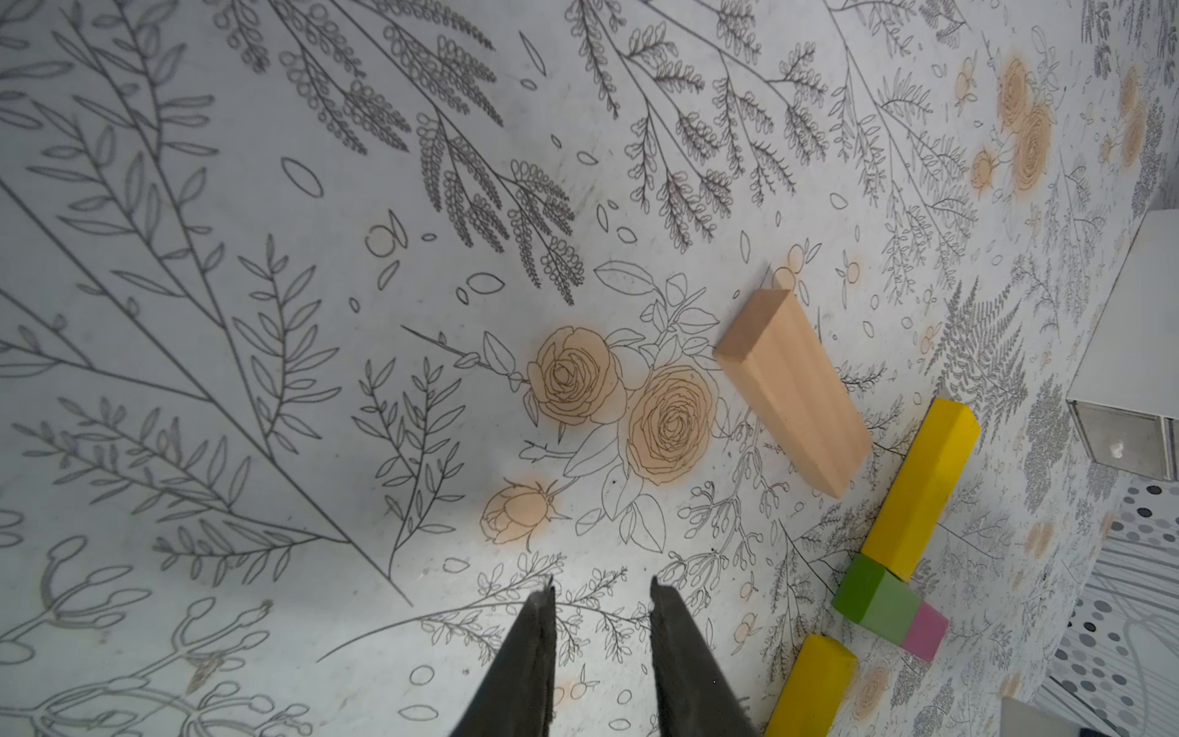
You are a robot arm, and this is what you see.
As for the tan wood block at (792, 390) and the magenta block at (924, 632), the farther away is the magenta block.
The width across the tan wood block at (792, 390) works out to 34 mm.
